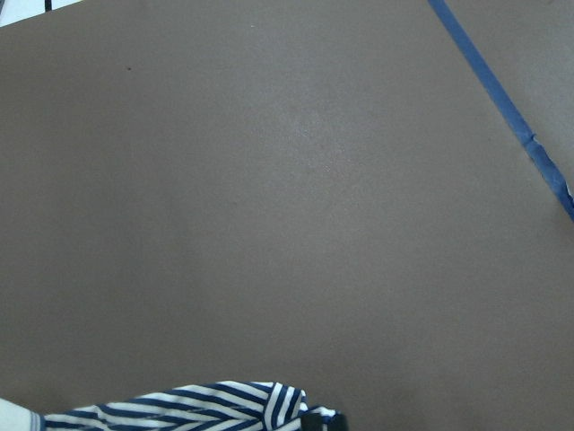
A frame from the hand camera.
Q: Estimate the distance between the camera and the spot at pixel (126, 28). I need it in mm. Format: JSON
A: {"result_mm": 299}
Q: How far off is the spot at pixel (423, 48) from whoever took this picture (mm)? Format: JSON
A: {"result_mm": 276}
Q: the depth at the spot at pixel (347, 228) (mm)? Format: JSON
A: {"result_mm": 234}
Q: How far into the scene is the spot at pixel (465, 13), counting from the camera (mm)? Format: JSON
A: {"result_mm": 285}
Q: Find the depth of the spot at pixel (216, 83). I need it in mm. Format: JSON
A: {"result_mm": 277}
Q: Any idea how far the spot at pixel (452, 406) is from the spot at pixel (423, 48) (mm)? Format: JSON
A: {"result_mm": 217}
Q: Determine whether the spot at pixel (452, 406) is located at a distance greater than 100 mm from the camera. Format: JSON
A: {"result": true}
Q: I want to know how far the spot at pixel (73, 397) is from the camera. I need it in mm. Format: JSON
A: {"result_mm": 211}
